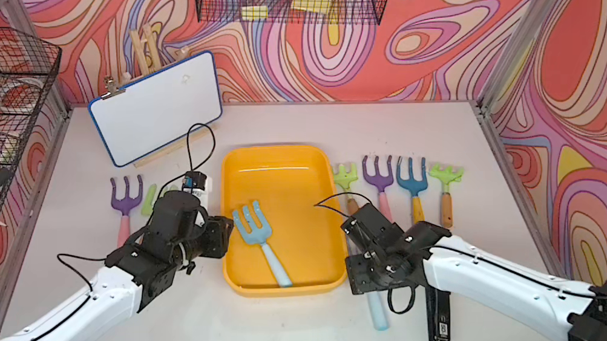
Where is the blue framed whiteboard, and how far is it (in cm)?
(141, 117), 93.3 cm
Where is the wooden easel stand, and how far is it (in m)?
(144, 55), 0.928 m
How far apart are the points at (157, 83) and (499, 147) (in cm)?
90.8
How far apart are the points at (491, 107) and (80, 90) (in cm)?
115.4
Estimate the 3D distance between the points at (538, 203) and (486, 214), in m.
0.164
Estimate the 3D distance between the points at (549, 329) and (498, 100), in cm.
89.6
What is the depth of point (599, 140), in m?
0.854
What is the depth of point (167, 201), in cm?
64.5
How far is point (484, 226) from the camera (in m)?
0.996
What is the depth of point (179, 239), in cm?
65.7
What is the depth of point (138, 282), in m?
0.574
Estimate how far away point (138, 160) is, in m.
1.066
